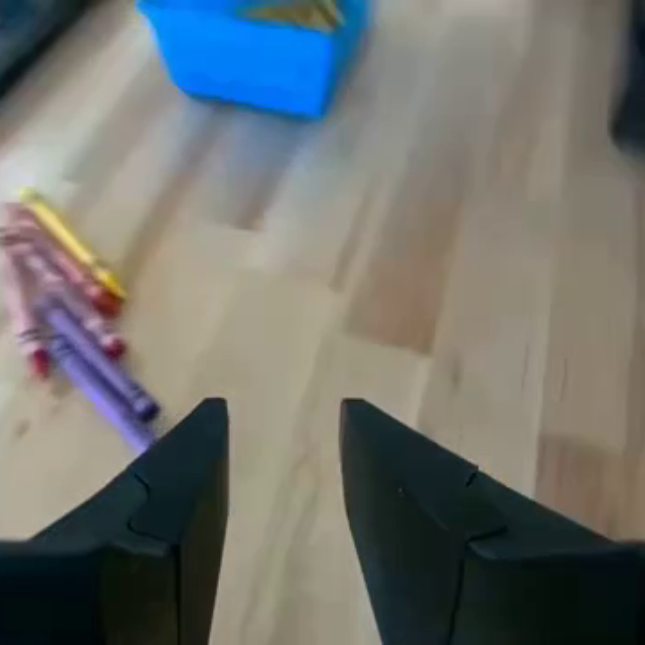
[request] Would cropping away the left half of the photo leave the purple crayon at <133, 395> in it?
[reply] no
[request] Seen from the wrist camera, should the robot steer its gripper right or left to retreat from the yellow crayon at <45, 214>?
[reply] right
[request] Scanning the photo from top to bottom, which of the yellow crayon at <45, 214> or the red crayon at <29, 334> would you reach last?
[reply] the red crayon
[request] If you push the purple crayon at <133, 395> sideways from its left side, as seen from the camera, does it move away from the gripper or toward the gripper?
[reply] toward the gripper
